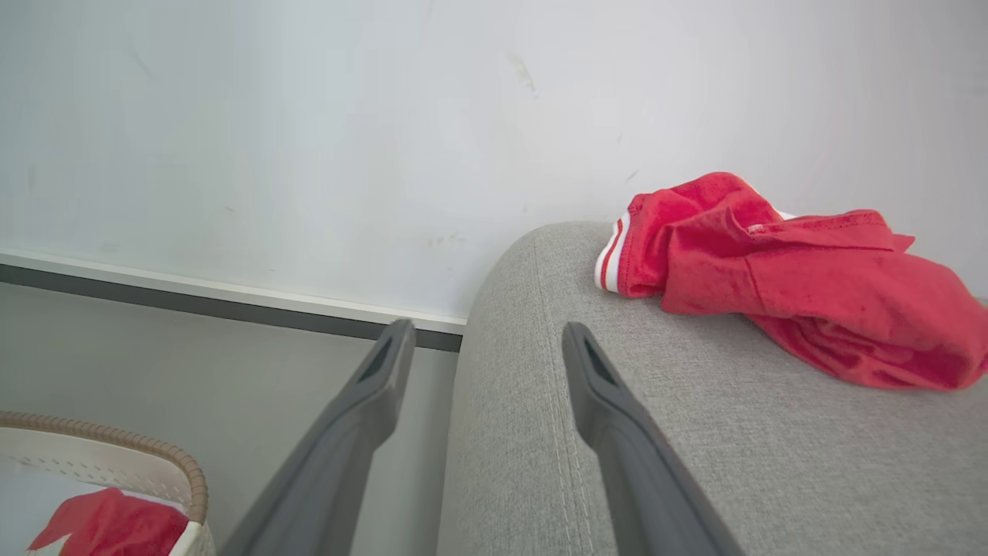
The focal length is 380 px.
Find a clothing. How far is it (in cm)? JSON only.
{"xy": [866, 310], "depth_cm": 16.5}
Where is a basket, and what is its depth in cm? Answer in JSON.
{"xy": [104, 456], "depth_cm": 30.4}
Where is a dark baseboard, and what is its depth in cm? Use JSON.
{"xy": [152, 300], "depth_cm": 58.5}
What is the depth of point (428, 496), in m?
0.47
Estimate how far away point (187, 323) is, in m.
0.58
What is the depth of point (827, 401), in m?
0.18
